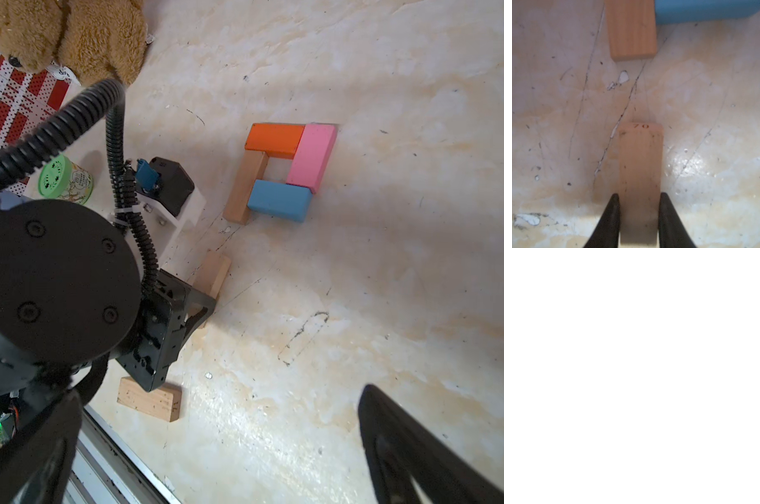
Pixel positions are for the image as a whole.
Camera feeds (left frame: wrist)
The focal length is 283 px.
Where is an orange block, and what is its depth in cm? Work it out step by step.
Pixel: (275, 140)
Edges: (247, 138), (299, 142)
Span in the image = sqrt((299 - 247)^2 + (142 - 138)^2) = 52 px
Physical span: about 5.8 cm
Depth = focal length * physical span / span in the image = 283 * 5.8 / 52 = 31.6 cm
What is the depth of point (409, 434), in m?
0.07
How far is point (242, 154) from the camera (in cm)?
33.0
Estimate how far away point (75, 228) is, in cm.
10.7
